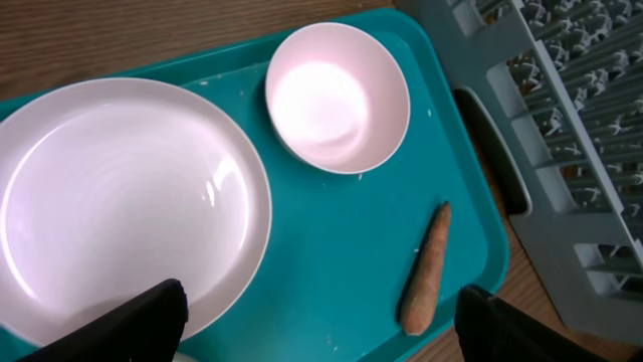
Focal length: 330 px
From which side should air be blown at the carrot near x=420, y=298 to move it toward the photo's middle, right or left? -> right
Would swinging the camera left bring the carrot near x=420, y=298 closer to the middle of the image? -> no
